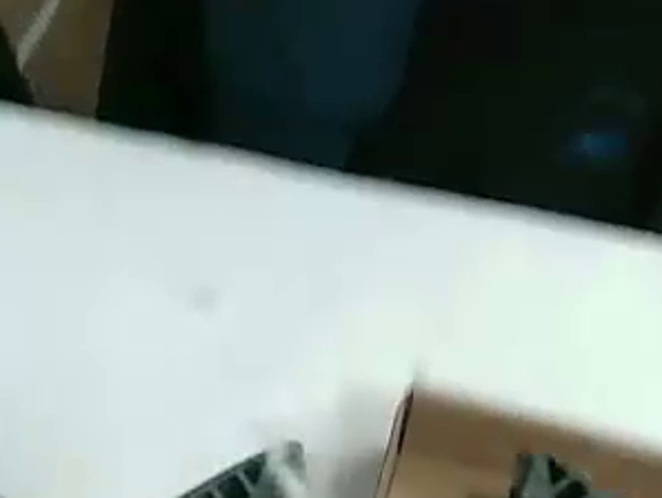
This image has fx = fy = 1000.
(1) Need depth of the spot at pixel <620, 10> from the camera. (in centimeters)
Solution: 62.4
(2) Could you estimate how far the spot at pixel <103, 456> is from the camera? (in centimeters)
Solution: 40.4
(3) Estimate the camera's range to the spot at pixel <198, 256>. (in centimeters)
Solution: 46.4
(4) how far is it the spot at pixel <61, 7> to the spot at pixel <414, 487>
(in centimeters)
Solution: 115.9
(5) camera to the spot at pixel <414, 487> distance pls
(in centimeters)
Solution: 39.2
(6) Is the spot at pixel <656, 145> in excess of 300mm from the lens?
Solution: Yes
